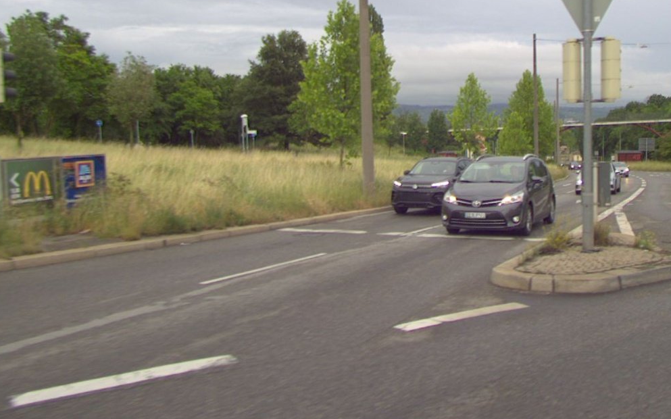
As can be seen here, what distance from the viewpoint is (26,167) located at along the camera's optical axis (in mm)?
13500

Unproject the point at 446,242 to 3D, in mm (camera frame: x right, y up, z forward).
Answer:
(2005, -558, 12018)

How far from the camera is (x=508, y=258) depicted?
29.1 ft

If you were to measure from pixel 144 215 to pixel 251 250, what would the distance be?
2536mm

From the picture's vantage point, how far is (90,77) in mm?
60295

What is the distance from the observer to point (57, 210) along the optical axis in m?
13.7

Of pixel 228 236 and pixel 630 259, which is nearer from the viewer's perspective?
pixel 630 259

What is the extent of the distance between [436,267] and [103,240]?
592cm

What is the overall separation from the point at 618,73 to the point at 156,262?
7188 millimetres

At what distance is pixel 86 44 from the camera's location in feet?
202

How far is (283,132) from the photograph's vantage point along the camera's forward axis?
7916 centimetres

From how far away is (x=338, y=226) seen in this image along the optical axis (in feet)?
49.4

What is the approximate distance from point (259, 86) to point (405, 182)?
200 ft

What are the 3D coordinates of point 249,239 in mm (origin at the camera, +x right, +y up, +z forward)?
(-1605, -532, 12892)

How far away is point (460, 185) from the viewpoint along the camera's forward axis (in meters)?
13.6

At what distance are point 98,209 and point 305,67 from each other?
17507 millimetres

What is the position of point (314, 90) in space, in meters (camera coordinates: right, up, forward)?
(-0.87, 4.95, 28.83)

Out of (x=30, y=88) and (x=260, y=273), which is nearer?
(x=260, y=273)

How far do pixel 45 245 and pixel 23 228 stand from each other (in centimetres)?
65

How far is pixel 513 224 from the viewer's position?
12836 millimetres

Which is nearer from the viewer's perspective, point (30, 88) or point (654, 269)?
point (654, 269)

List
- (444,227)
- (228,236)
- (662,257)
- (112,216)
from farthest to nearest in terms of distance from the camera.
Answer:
(444,227)
(228,236)
(112,216)
(662,257)

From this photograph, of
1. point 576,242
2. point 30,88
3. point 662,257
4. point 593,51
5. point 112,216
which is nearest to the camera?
point 662,257
